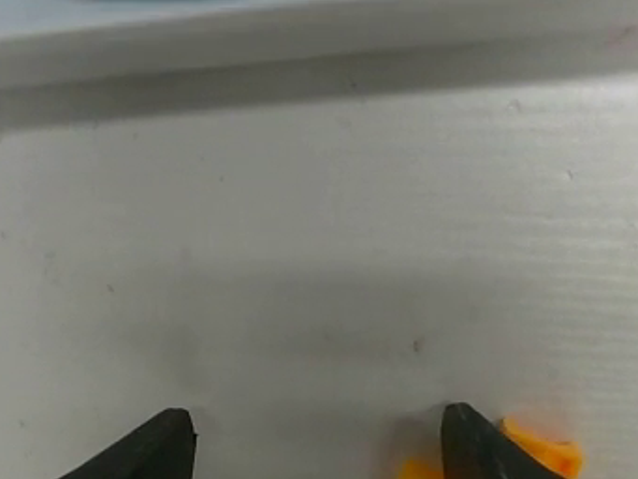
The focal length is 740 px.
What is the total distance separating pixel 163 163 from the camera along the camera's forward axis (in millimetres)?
155

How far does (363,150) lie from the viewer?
14.7 centimetres

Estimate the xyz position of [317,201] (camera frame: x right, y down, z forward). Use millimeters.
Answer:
(0, -7, 150)

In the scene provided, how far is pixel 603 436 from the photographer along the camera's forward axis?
14.1 centimetres

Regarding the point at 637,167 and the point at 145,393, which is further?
the point at 145,393

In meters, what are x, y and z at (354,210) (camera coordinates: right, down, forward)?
(0.007, -0.005, 0.148)

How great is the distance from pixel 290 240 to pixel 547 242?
0.050 metres

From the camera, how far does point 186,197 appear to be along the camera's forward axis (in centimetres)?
15.5

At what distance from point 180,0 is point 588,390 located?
10.9cm

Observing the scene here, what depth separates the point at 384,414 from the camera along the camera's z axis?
14.9cm

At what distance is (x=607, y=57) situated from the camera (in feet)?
0.452

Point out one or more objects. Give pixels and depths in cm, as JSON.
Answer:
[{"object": "bench", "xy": [116, 247], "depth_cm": 15.8}, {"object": "white tray", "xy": [304, 30], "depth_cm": 12.2}]

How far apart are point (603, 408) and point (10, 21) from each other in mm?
141

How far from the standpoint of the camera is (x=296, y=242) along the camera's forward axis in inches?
5.94

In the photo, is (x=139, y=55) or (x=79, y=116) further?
(x=79, y=116)

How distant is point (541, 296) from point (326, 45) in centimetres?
6.2

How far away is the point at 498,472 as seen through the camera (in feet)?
0.332
